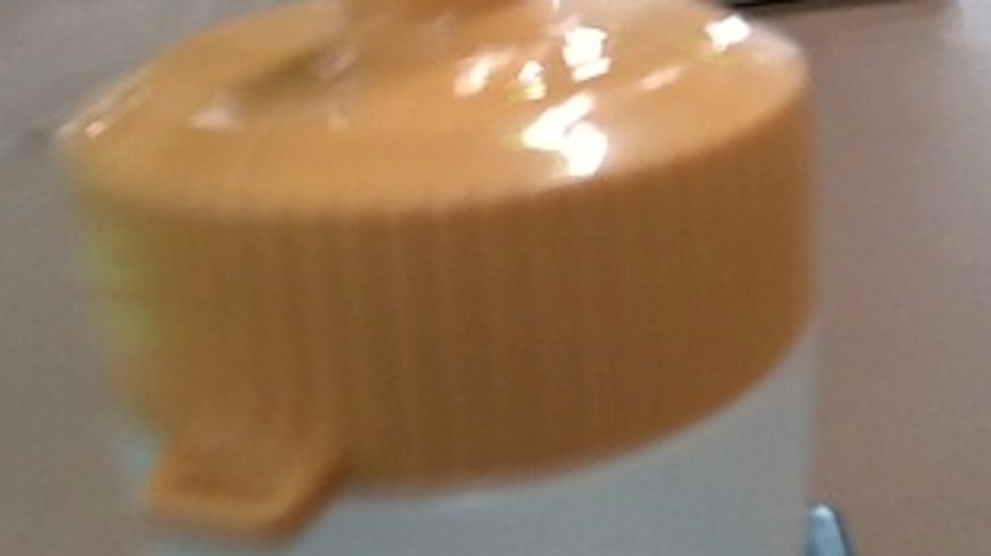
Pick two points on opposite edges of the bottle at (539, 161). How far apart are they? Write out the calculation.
Actual size ≈ 5.3 cm
Edges: (71, 161), (810, 161)
Apparent size = 810 − 71 = 739 px
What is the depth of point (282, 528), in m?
0.081
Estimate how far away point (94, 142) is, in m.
0.087
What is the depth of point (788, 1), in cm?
59.0
